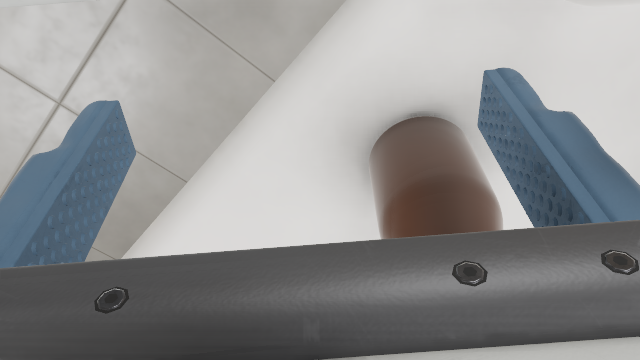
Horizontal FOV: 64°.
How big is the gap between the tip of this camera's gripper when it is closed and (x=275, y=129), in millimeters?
104

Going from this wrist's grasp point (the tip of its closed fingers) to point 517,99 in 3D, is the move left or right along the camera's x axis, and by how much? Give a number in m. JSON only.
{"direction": "right", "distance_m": 0.059}

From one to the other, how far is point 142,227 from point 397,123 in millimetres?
1092

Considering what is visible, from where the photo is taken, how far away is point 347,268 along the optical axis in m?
0.074

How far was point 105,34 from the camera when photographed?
96.3 cm

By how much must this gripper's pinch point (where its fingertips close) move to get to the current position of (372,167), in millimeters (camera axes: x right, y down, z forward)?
(32, 15, 94)

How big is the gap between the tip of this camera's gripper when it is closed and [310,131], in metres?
0.101

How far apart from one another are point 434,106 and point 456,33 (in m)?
0.037

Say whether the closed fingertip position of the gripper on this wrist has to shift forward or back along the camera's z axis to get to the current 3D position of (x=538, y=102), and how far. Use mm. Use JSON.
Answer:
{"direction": "back", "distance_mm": 26}

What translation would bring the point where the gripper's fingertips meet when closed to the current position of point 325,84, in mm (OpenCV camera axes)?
(8, -25, 87)

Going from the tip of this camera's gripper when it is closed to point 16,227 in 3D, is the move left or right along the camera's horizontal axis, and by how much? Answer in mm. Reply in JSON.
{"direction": "left", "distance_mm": 58}

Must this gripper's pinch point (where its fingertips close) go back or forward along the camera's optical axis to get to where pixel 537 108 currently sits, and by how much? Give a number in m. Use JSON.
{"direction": "back", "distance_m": 0.030}

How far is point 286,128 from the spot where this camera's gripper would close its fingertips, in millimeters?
102

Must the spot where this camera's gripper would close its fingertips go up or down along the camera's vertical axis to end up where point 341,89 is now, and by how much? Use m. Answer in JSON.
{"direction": "up", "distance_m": 0.023}

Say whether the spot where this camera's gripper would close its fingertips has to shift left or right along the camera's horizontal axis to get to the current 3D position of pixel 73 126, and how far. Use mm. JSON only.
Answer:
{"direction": "left", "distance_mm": 64}

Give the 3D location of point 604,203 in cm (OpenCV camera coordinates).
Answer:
(5.5, 0.5, 10.0)

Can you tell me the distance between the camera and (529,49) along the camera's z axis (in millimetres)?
240

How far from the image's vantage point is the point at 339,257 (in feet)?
0.250

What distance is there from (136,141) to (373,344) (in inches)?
43.80

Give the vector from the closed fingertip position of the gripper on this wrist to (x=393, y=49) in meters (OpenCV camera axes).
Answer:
(0.040, -0.039, 0.076)
